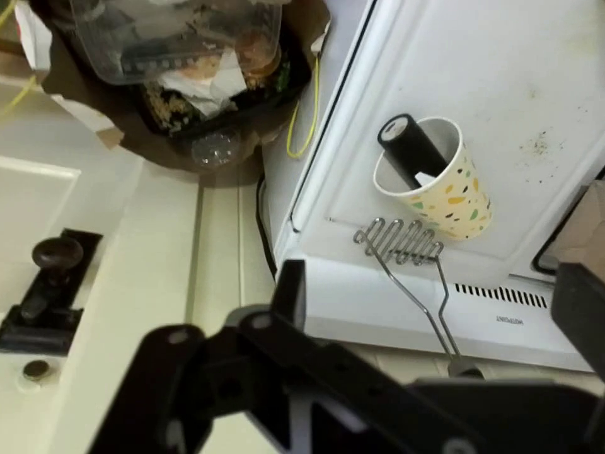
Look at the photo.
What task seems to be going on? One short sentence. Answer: The robot seems to be handling kitchen items, perhaps reaching for the masher or the cup.
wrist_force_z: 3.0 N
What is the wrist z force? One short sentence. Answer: The wrist z force reads 3.0 N.
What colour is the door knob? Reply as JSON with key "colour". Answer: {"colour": "black"}
how far is it the point at (43, 156) to the point at (496, 118)
I need it in cm. Answer: 68.5 cm
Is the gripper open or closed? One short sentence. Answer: The gripper looks open.
Between the patterned cup seen at (454, 199) and the point at (2, 405), how far is it? I need it in cm. Answer: 44.4 cm
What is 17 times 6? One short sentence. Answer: 17 times 6 is 102.
